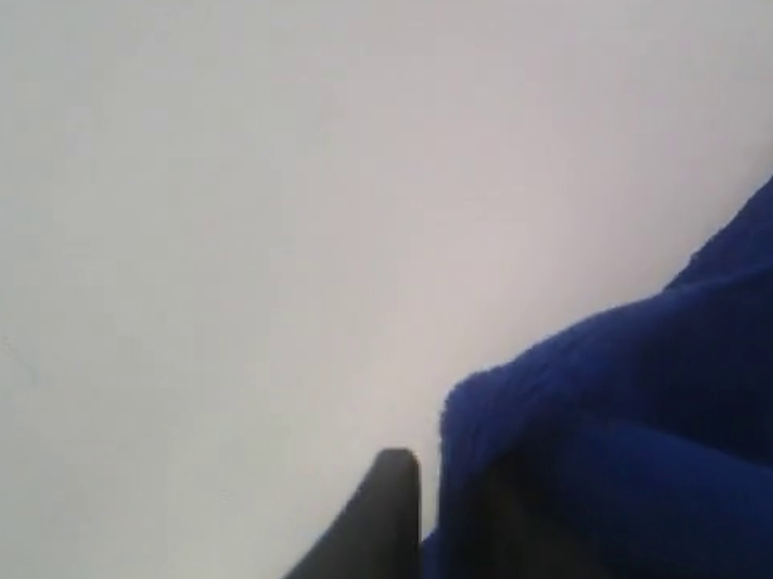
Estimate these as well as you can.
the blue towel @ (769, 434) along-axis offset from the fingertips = 4.1 cm
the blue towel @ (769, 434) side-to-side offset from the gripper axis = right by 6.7 cm
